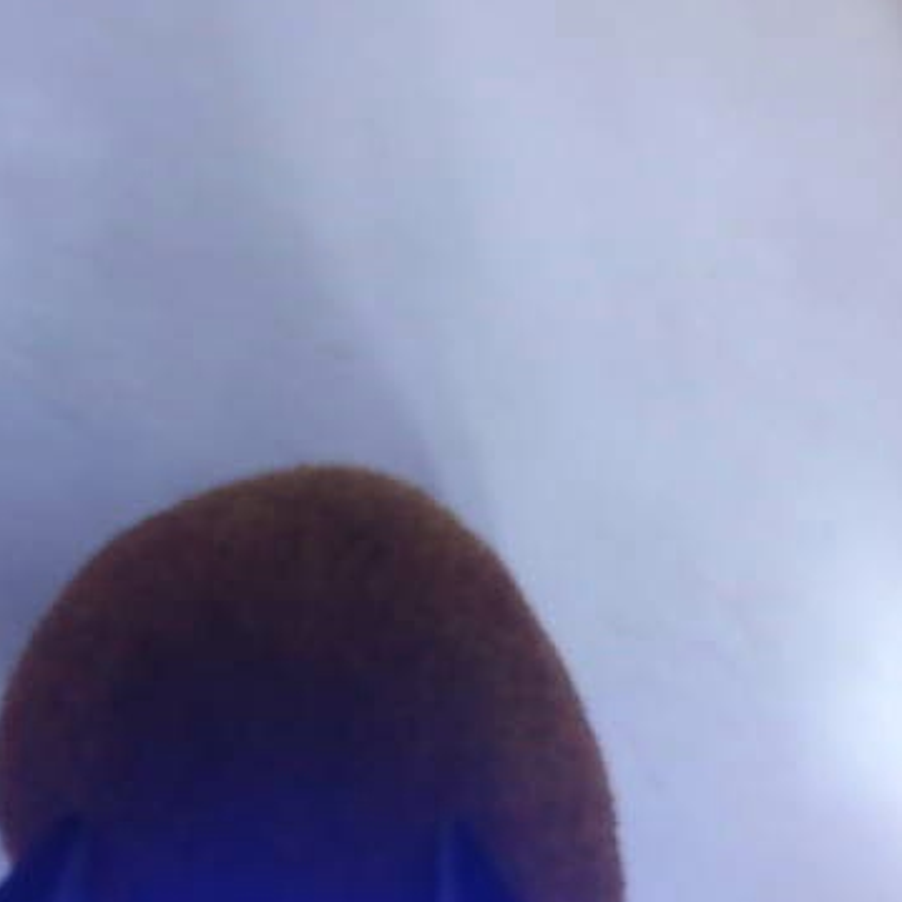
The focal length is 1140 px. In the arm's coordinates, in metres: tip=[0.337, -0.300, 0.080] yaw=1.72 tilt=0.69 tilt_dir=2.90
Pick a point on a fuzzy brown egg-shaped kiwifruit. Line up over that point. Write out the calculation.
Fuzzy brown egg-shaped kiwifruit: at (295, 674)
Spot straight below the gripper: (223, 787)
Error right in the picture: about 0.010 m
Error up in the picture: about 0.010 m
Picture right, in the arm's axes = (cos(yaw), sin(yaw)) = (cos(1.72), sin(1.72)) = (-0.149, 0.989)
Picture up, in the arm's axes = (-sin(yaw), cos(yaw)) = (-0.989, -0.149)
Move = error right * picture right + error up * picture up = 0.010 * (-0.149, 0.989) + 0.010 * (-0.989, -0.149) = (-0.011, 0.008) m
Target = tip + move = (0.337, -0.300) + (-0.011, 0.008) = (0.326, -0.292) m
Length of the move = sqrt((-0.011)^2 + 0.008^2) = 0.014 m
Lined up already (within 0.02 m)? 0.014 < 0.02, so yes
